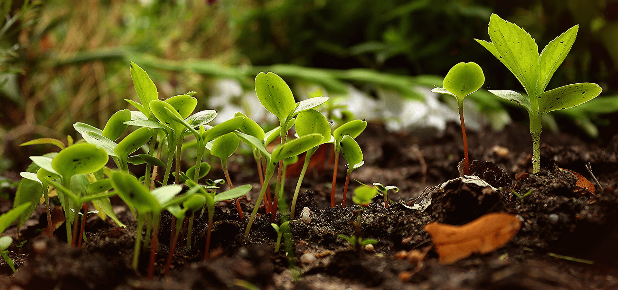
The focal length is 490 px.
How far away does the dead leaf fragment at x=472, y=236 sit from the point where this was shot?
19.0 cm
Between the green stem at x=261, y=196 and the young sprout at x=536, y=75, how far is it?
13.6 cm
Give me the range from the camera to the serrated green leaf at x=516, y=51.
22.0 cm
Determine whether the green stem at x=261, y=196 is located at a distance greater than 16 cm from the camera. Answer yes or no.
yes
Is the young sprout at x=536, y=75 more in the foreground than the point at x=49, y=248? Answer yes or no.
no
